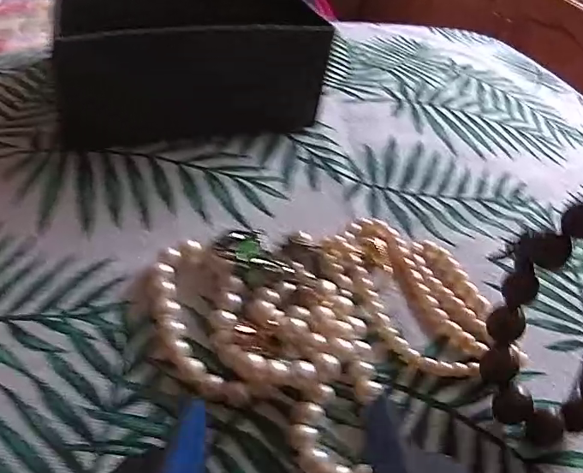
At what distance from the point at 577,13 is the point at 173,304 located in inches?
54.99

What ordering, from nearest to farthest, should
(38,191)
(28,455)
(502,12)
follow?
(28,455) < (38,191) < (502,12)

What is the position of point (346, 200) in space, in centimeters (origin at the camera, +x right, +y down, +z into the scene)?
(2.4, -1.6, 22.7)

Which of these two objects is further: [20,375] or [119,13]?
[119,13]

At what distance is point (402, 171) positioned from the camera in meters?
0.252

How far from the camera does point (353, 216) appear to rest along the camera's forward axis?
220mm

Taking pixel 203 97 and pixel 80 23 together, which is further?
pixel 80 23

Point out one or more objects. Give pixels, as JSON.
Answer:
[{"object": "dark wooden bead bracelet", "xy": [571, 314]}, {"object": "pearl necklaces", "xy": [314, 314]}]

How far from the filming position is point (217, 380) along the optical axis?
0.477 ft

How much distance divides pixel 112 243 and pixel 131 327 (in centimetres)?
4.0

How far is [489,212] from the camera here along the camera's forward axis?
24.0cm

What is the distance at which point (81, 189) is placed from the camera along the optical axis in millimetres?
206

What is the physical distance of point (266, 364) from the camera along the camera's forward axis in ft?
0.479

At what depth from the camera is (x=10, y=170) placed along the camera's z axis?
20.9cm

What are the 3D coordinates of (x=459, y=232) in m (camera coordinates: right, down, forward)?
(0.074, -0.003, 0.224)

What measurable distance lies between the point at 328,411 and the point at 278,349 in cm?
2.4

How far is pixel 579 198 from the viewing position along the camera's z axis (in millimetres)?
271

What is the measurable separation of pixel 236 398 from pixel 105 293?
0.195 ft
